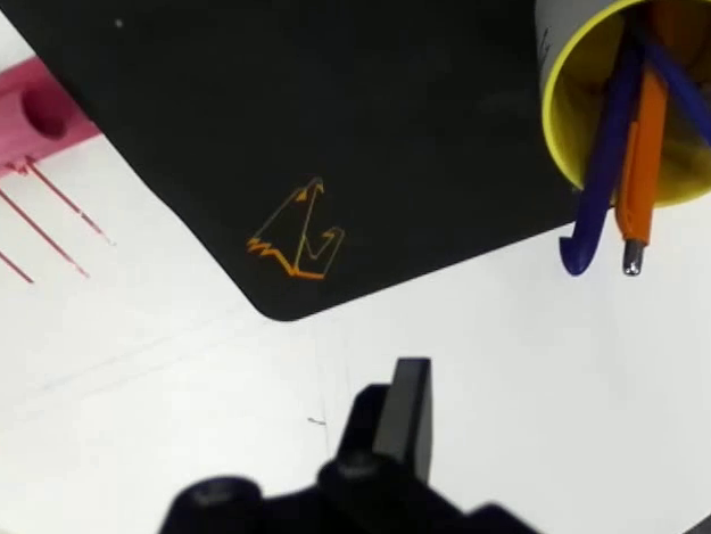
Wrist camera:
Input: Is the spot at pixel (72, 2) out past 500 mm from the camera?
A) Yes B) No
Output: B)
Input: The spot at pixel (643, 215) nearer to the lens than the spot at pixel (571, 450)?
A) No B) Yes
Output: B)
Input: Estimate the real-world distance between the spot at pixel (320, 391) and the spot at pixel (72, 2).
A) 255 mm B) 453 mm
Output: A)
